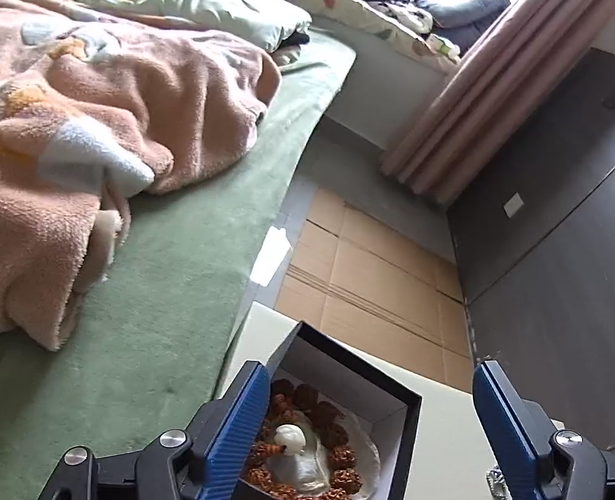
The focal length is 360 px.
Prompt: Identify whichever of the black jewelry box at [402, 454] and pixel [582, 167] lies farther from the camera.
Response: pixel [582, 167]

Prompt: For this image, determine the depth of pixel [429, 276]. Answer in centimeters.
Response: 128.5 centimeters

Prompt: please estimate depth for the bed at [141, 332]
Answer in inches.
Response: 9.1 inches

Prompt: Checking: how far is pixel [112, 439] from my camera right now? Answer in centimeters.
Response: 17.2 centimeters

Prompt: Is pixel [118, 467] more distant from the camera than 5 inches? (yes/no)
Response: no

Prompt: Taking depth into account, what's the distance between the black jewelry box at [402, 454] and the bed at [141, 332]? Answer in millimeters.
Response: 192 millimeters

